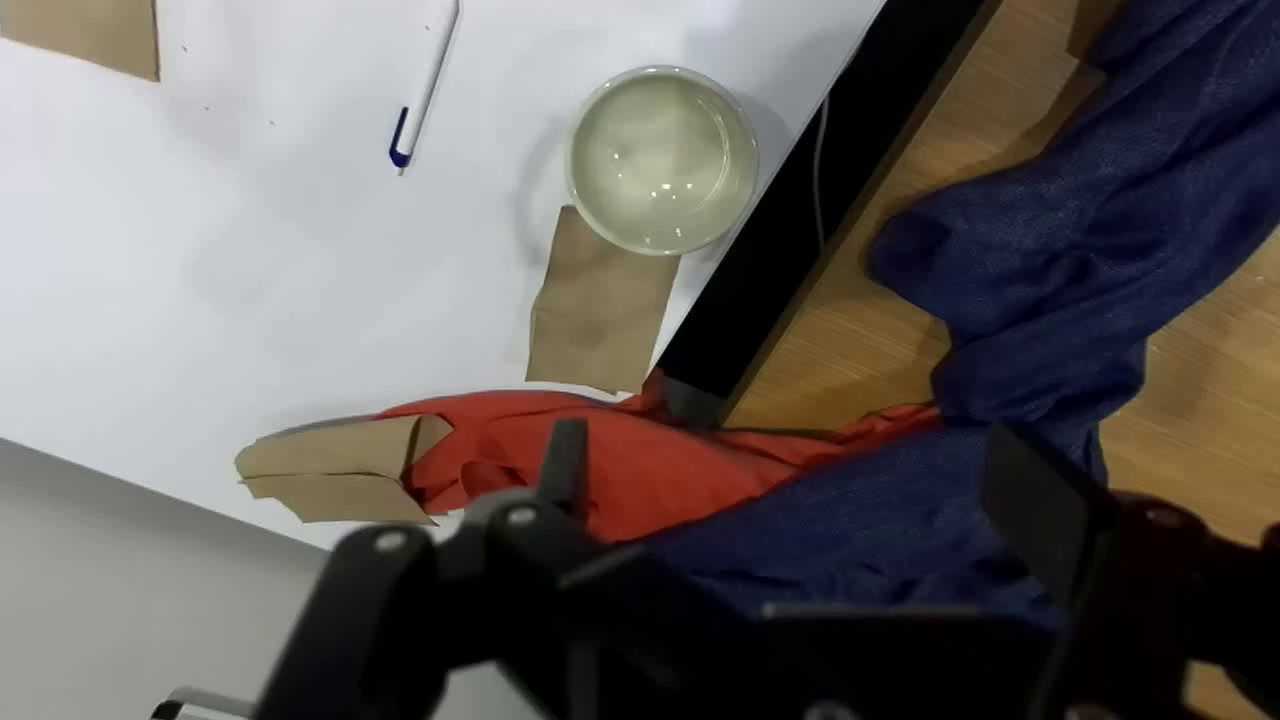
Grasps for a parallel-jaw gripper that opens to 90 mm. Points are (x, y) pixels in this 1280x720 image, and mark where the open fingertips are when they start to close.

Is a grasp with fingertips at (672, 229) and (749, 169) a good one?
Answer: No

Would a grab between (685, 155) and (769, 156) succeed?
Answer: Yes

